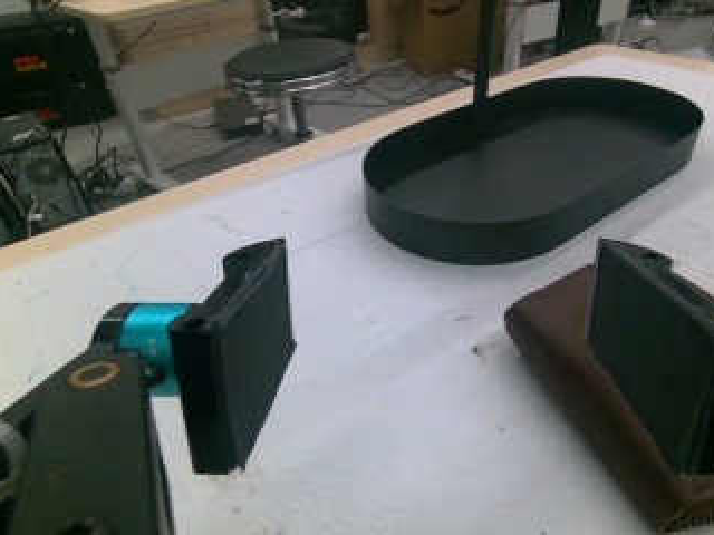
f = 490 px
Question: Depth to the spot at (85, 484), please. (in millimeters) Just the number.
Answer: 52

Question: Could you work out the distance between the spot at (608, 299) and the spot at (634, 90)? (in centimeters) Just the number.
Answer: 40

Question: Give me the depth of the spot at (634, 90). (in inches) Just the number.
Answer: 16

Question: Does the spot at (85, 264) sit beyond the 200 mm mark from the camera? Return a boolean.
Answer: true

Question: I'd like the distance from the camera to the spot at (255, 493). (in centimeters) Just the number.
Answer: 19

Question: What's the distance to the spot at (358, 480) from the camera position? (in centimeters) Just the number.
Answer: 19

